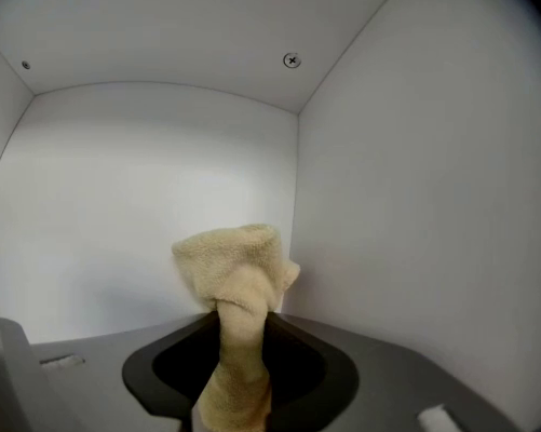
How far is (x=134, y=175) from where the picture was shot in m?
0.105

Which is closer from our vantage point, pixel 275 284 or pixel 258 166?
pixel 275 284

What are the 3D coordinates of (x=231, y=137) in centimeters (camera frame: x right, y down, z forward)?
(-3.4, -7.2, 14.1)

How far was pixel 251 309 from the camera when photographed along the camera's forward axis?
0.083 meters

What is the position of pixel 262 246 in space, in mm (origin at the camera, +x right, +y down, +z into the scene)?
(-4, 17, 88)

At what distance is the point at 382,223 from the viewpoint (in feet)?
0.235

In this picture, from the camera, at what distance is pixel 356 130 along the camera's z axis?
9.6 cm

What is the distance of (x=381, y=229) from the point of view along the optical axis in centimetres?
7.2

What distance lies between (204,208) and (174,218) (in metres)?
0.025

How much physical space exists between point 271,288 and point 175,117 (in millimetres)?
168

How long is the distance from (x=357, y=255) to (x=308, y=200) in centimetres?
6.4

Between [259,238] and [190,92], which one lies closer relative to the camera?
[259,238]

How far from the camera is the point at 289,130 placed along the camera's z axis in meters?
0.163

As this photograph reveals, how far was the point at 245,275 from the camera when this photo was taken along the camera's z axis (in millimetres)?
86

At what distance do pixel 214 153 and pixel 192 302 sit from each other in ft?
0.417

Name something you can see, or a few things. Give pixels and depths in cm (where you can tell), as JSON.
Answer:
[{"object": "side wall", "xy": [418, 232]}, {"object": "cloth", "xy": [230, 277], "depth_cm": 8.4}]

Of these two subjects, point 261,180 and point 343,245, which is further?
point 261,180

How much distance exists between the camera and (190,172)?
4.80 inches
